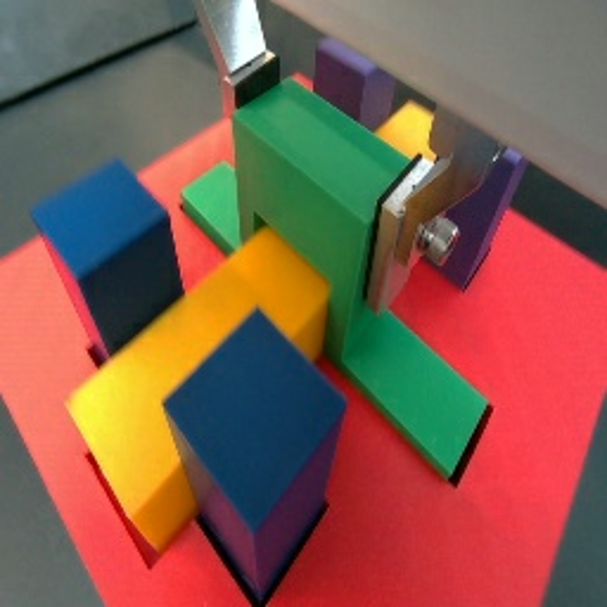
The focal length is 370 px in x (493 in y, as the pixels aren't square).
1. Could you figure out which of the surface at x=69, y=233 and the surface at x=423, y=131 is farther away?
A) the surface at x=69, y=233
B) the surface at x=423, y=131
B
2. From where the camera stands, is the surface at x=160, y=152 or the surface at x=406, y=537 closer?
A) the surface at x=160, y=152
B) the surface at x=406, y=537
B
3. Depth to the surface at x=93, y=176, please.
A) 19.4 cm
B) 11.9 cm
B
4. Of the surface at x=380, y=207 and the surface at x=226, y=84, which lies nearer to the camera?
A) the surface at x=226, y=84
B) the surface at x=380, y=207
B
